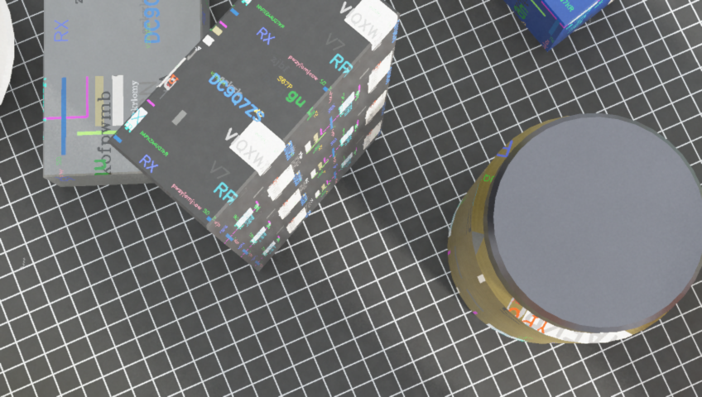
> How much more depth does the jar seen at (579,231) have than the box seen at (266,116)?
~5.5 centimeters
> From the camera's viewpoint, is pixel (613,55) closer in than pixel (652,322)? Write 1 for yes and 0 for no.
0
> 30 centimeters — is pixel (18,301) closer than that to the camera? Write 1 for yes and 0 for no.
0
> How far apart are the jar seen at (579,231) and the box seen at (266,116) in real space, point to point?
~12.6 centimeters
